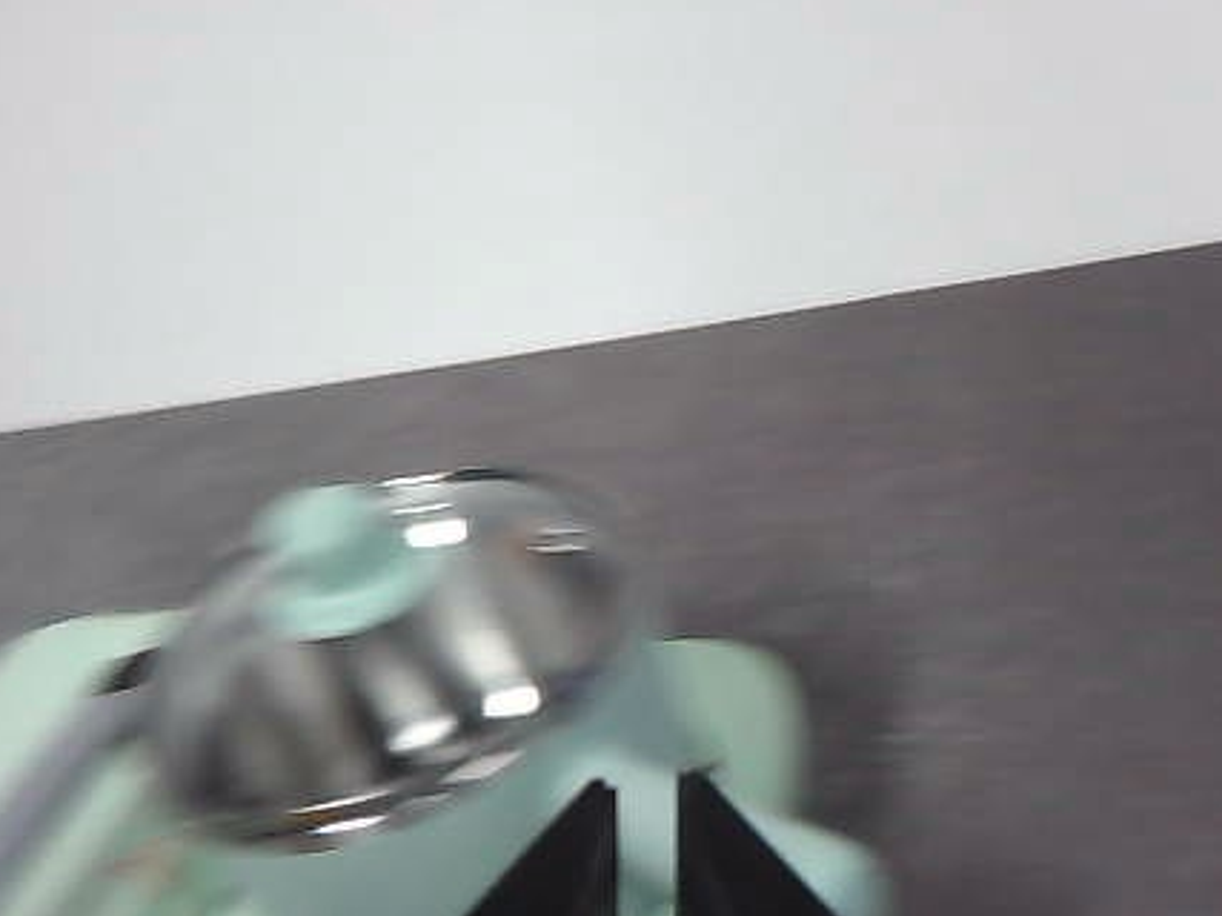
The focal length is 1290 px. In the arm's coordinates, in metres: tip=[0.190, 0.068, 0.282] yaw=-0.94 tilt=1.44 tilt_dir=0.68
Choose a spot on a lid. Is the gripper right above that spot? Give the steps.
Lid: at (387, 659)
Where the gripper would land: below the image
Offset right in the image ≈ -0.117 m
Offset up in the image ≈ 0.216 m
Image right, in the arm's axes = (cos(yaw), sin(yaw)) = (cos(-0.94), sin(-0.94)) = (0.590, -0.808)
Image up, in the arm's axes = (-sin(yaw), cos(yaw)) = (0.808, 0.590)
Move = offset right × image right + offset up × image up = -0.117 × (0.590, -0.808) + 0.216 × (0.808, 0.590) = (0.105, 0.222) m
New position = tip + move = (0.190, 0.068) + (0.105, 0.222) = (0.295, 0.290) m
Length of the move = √(0.105² + 0.222²) = 0.246 m
Lined up (within 0.02 m)? 0.246 ≥ 0.02, so no
